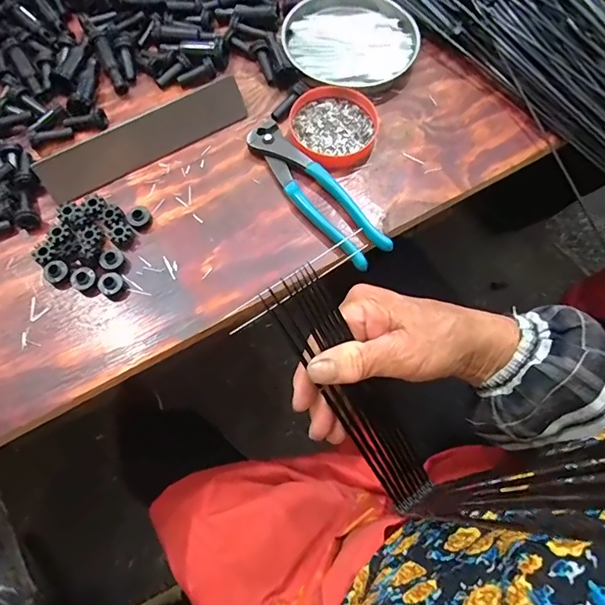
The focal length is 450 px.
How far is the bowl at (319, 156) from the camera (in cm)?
40.7
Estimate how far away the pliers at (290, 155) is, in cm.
38.2
